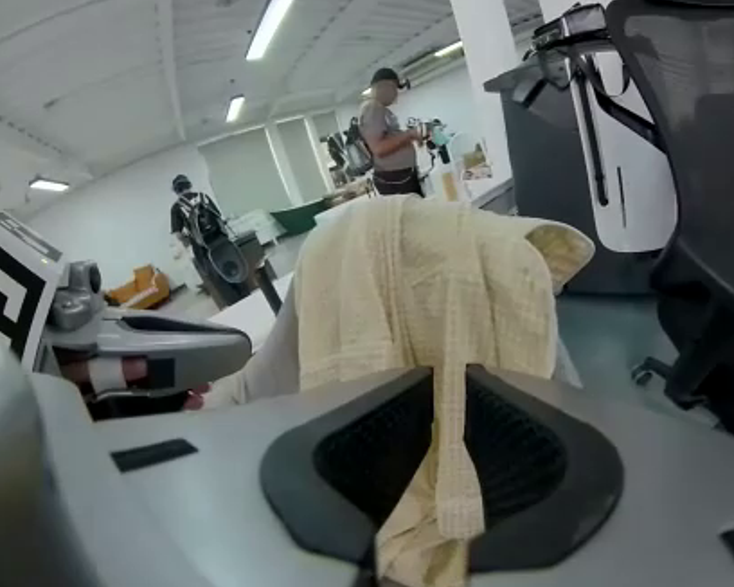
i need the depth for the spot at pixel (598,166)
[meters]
0.634 meters
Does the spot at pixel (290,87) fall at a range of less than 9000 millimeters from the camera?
Yes
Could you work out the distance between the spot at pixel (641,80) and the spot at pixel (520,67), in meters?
0.678 meters
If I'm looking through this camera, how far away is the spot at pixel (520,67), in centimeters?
65.4 centimeters
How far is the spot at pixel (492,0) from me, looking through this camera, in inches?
32.7 inches
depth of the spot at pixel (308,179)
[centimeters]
533.5 centimeters
